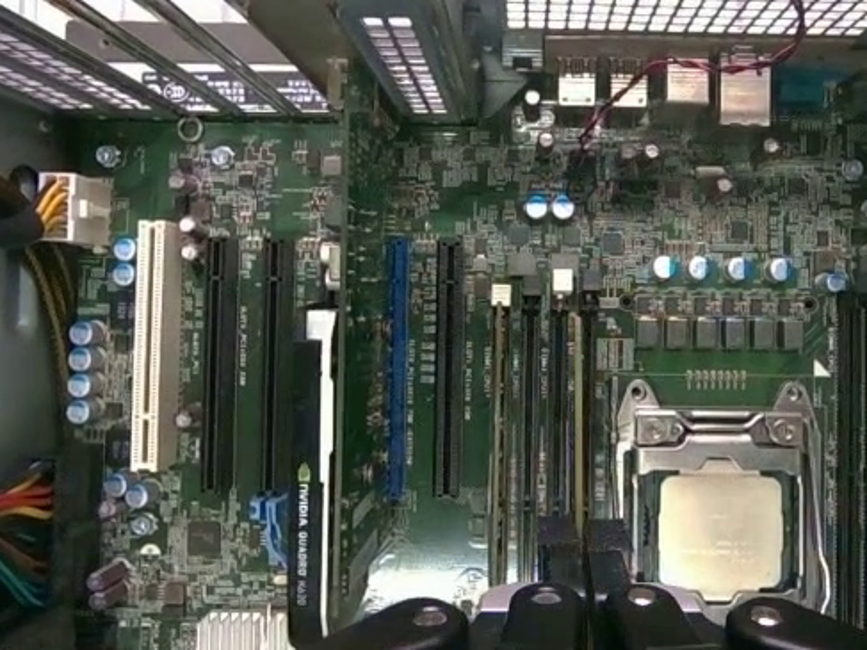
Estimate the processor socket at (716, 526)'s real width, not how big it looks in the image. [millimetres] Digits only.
43
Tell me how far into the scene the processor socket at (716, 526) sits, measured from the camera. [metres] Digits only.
0.245
